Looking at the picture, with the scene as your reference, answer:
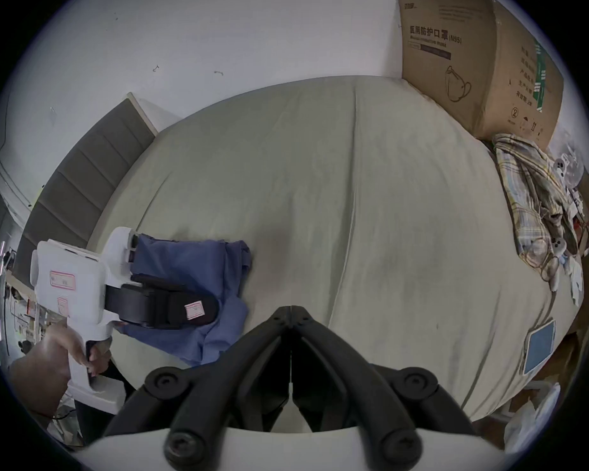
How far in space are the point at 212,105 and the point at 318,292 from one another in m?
1.044

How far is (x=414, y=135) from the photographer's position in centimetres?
30.7

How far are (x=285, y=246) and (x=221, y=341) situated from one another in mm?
145

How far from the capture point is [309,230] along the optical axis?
242 millimetres

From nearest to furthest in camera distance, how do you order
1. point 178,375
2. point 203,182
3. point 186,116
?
point 178,375, point 203,182, point 186,116

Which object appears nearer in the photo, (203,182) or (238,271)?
(238,271)

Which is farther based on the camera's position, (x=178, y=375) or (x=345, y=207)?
(x=345, y=207)

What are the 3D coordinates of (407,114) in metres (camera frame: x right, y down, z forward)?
(0.313, -0.330, 0.358)

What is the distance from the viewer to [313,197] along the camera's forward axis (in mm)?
269

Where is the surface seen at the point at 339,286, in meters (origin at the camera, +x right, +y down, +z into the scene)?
(0.051, 0.059, 0.198)

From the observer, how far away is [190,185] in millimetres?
365

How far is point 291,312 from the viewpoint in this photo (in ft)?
0.319

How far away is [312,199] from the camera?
26.7cm

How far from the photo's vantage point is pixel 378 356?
0.151 meters

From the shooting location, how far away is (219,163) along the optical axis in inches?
14.90

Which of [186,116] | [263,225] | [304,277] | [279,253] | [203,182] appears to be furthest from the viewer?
[186,116]

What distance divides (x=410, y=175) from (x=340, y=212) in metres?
0.152

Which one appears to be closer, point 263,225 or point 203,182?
point 263,225

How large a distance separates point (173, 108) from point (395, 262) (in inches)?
50.59

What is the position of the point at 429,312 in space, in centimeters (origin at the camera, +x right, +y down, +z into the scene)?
(15.6, 8.9, 15.9)

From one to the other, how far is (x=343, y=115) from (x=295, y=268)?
16.00 inches

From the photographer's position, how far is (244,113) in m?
0.523

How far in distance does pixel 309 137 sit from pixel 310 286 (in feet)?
1.025
